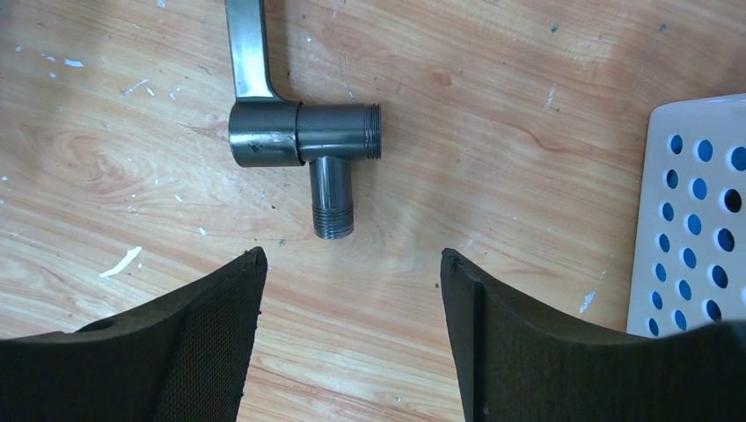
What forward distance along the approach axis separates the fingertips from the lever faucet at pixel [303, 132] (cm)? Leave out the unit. 4.7
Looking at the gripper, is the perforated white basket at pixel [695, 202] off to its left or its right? right
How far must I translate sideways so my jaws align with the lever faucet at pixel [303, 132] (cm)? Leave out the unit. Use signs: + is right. -2.2
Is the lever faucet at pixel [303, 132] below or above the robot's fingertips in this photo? above
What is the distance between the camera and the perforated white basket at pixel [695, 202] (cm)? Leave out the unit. 14.6
